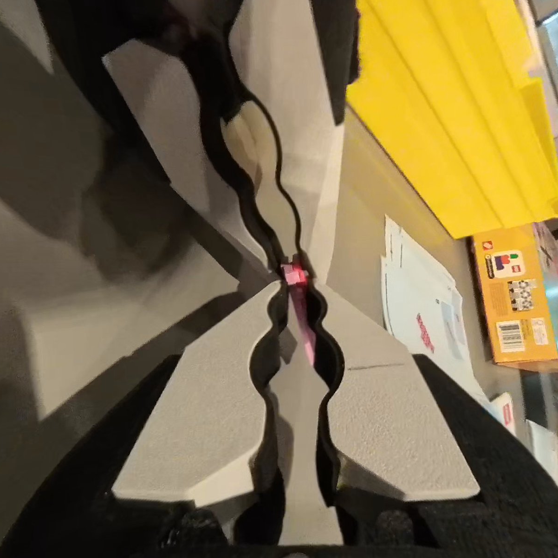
Which is farther away in this picture, the orange Lego box at x=514, y=301 or the spot at pixel x=274, y=296?
=> the orange Lego box at x=514, y=301
Which is farther away in this picture, the open light-blue instruction booklet at x=418, y=306 or the spot at pixel x=154, y=46?
=> the open light-blue instruction booklet at x=418, y=306
Which is farther away in this picture, the spot at pixel x=479, y=335 or the yellow bin at x=456, y=74?
=> the spot at pixel x=479, y=335
